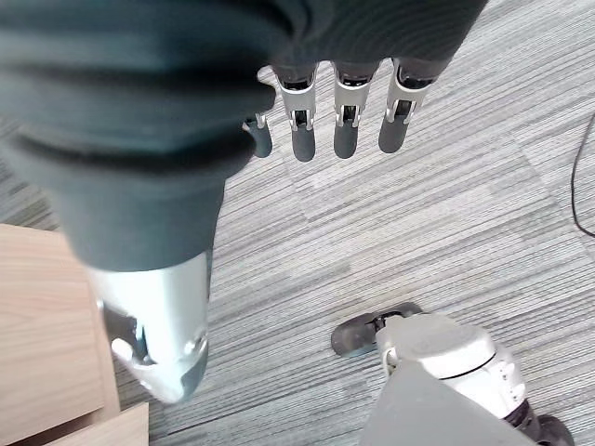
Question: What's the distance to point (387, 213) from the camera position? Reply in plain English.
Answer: 22.1 inches or so.

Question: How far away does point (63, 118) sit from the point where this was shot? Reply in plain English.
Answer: Approximately 1.8 inches.

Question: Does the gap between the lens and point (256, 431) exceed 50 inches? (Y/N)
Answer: N

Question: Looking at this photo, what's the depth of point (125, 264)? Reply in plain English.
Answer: Roughly 2.6 inches.

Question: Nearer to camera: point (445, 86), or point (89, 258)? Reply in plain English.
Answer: Point (89, 258) is nearer the lens.

